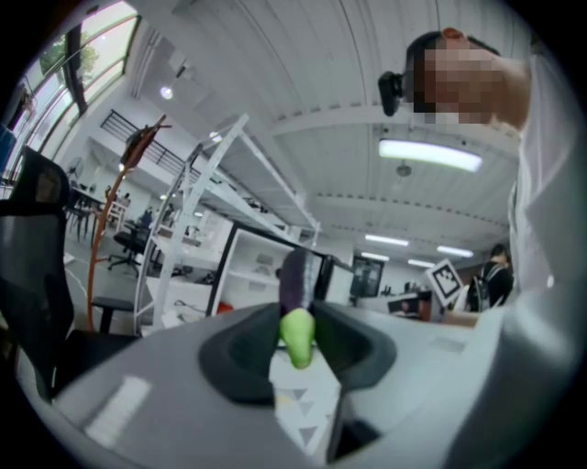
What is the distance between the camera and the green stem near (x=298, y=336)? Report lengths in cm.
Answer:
10
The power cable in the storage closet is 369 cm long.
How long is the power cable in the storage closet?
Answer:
The power cable in the storage closet is 369 cm long.
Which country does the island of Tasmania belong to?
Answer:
Tasmania belongs to Australia.
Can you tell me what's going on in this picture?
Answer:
A fisheye view from a gripper shows its dark jaws around a purple and green object above a pale surface, in a bright workshop-like room with a person wearing a headset nearby.
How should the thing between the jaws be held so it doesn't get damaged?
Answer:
Grip it gently but steadily around its middle, without squeezing hard.
